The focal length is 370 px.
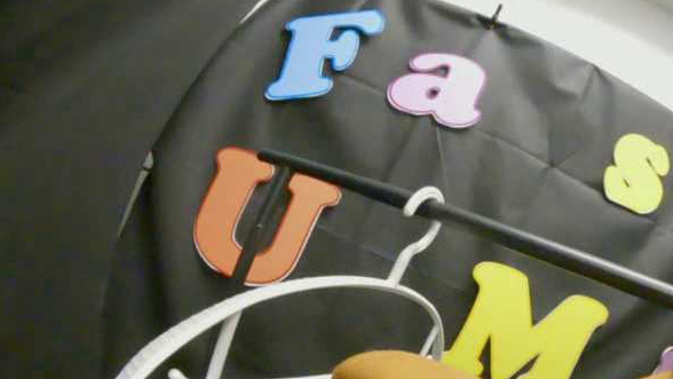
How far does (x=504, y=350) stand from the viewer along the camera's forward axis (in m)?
0.587

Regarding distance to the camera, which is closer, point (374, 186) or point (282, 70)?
point (374, 186)

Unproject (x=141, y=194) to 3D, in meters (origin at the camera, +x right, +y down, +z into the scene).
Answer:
(-0.476, -0.014, 0.797)

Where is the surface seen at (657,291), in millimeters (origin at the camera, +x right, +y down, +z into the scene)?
(186, 62, 146)

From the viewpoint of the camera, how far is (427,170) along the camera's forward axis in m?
0.724

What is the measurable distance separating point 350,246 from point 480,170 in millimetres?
316

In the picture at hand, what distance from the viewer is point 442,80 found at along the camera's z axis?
0.774m

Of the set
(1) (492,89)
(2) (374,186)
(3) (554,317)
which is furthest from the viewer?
(1) (492,89)

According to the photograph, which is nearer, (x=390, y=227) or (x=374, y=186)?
(x=374, y=186)

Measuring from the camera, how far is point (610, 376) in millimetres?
519

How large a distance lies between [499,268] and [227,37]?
87.1cm

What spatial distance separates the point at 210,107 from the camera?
0.810 m

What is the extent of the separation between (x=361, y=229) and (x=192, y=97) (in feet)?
1.763

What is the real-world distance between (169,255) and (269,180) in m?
0.299

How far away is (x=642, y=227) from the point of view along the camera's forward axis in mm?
605

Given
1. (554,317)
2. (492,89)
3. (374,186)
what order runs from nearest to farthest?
(374,186), (554,317), (492,89)

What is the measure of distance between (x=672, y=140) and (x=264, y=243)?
1031mm

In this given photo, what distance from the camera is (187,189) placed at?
78.6 centimetres

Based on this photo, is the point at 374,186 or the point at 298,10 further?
the point at 298,10

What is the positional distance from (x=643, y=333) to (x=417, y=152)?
68.6 centimetres

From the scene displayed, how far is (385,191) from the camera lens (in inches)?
11.45

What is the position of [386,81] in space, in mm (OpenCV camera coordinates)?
(96, -276, 793)

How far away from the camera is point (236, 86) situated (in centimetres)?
82.3
